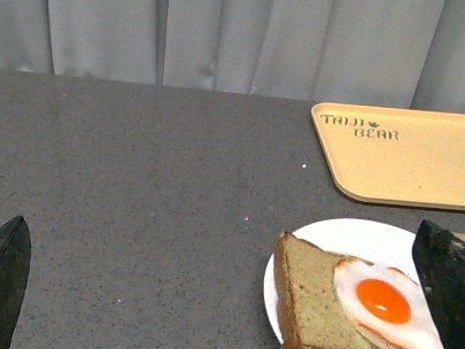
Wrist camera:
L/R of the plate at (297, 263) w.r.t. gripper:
Right.
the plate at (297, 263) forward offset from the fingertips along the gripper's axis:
8.1 inches.
